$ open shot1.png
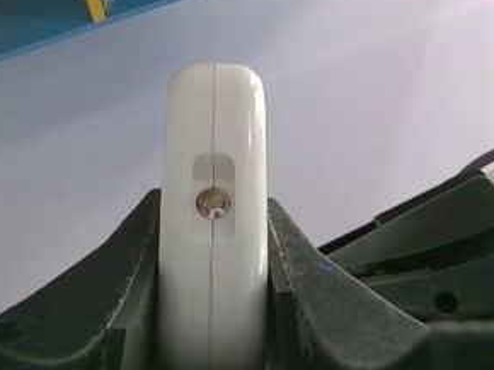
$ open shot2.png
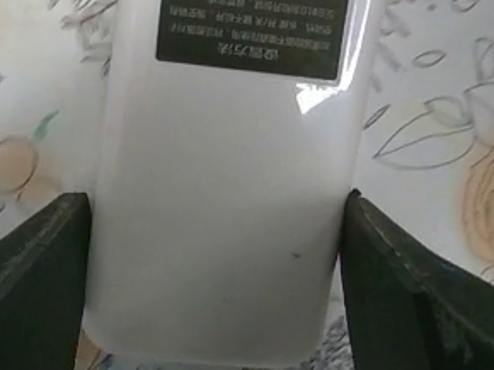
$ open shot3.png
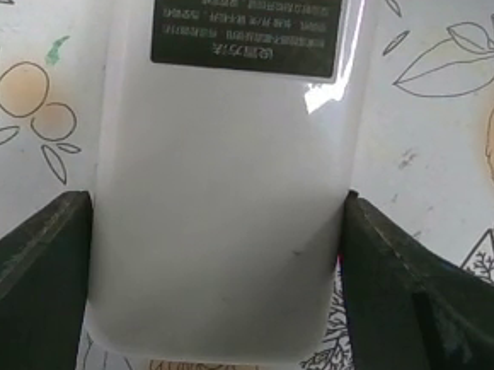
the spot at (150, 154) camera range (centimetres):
13.3
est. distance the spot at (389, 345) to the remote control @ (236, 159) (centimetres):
4.9
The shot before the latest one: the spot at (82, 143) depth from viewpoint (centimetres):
14.8
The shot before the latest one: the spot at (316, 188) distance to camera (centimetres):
14.4
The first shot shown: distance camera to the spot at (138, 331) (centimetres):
9.0
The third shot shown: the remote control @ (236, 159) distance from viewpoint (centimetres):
13.5
